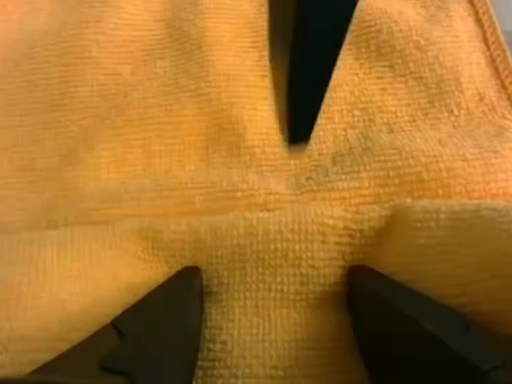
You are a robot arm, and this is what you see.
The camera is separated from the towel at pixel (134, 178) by 13 cm.
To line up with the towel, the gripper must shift left.
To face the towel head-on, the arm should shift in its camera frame up.
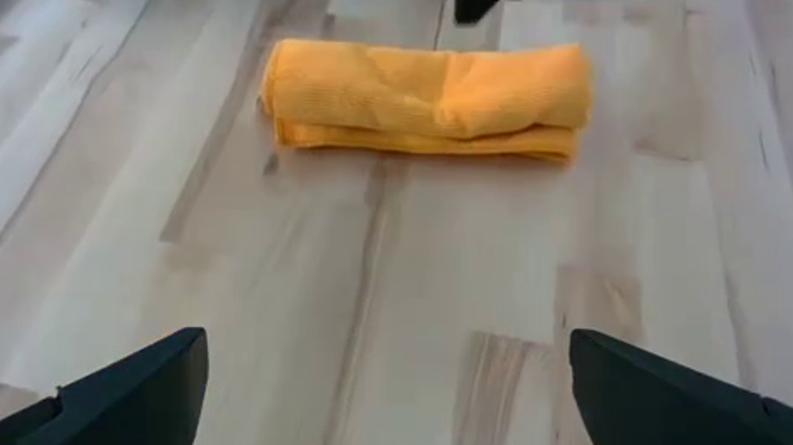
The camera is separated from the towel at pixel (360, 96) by 32 cm.
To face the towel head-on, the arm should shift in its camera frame up.
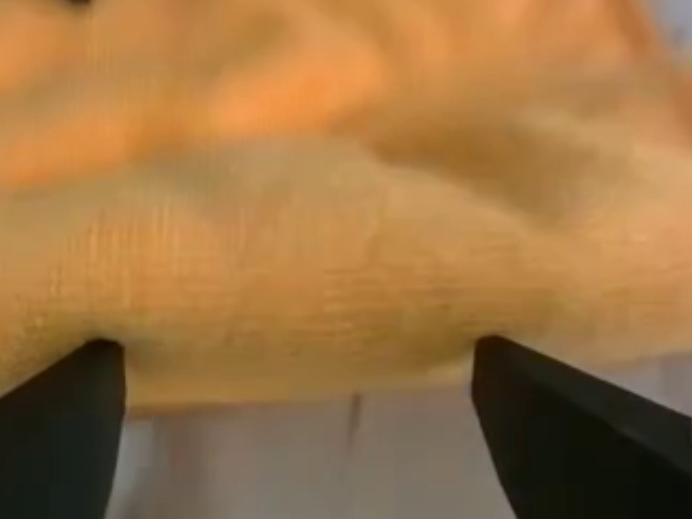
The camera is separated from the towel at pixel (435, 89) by 16 cm.
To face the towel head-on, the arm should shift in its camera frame up.
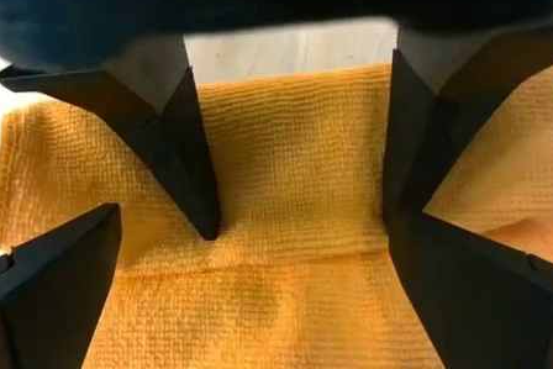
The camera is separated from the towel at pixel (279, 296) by 12 cm.
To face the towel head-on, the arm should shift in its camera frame down.
